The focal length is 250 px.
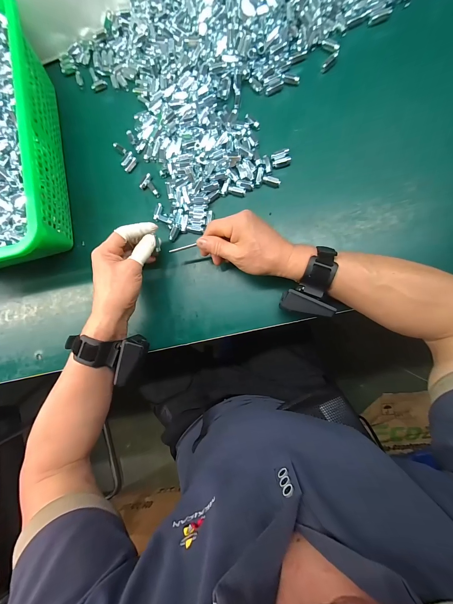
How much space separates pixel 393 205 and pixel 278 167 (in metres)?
0.176

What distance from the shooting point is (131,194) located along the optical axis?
0.422 m

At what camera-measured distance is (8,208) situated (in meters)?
0.359

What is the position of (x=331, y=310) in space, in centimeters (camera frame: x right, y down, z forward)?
(14.0, 1.2, 32.8)

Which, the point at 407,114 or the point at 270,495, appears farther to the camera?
the point at 407,114

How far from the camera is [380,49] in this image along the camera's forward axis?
376 mm

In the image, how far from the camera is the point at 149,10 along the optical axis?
39.5 centimetres

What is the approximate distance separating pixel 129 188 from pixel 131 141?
0.079 meters

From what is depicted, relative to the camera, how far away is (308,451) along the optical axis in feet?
0.928

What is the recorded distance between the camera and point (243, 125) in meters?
0.392

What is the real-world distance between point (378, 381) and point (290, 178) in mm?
1088

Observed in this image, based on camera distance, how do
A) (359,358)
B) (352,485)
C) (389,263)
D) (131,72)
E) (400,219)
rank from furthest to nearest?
(359,358)
(131,72)
(400,219)
(389,263)
(352,485)

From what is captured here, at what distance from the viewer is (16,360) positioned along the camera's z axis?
44.0cm

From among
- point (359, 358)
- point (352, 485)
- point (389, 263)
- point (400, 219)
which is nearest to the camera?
point (352, 485)

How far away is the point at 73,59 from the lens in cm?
44.6

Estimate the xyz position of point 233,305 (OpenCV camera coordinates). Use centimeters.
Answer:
(1.1, 0.6, 38.6)

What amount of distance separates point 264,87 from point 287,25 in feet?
0.287

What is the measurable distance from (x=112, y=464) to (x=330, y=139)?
1.469 meters

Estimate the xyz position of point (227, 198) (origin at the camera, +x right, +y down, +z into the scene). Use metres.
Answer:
(0.002, -0.166, 0.394)

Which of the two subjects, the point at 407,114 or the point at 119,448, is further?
the point at 119,448

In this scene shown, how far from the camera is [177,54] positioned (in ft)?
1.293

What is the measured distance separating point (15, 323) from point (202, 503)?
17.25 inches
